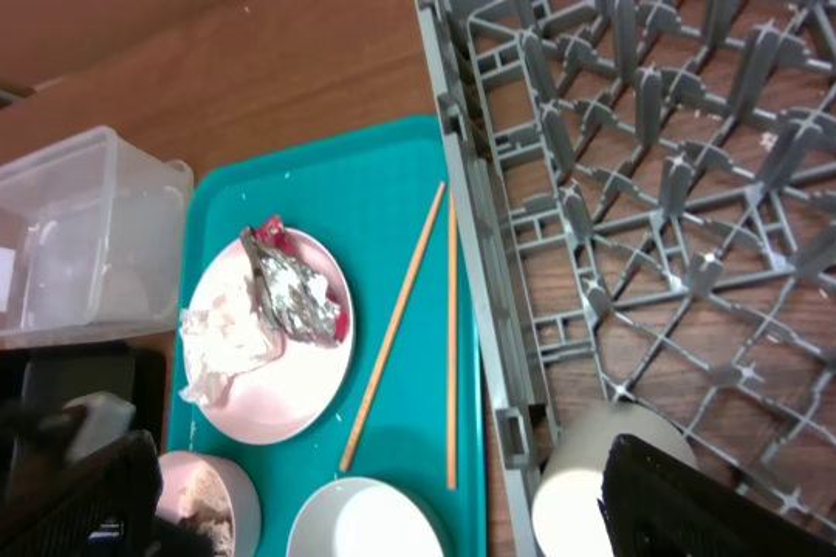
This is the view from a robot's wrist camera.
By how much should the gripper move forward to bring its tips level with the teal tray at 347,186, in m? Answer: ~0.367 m.
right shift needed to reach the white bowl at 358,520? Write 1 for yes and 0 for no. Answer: 0
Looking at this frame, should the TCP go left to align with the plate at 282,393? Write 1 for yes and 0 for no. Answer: 1
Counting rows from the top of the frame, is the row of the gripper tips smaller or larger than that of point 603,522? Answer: Smaller.
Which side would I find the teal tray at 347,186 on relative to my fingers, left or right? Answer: Left.
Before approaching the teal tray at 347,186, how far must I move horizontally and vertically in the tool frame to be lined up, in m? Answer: Left: 0.031 m, down: 0.041 m.
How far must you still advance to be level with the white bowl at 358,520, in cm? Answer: ~18.9 cm.
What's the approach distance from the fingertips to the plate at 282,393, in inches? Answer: ~10.9 in.
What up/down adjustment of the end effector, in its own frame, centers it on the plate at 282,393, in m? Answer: Down: 0.199 m.
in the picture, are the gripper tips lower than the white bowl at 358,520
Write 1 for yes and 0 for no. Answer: 0.
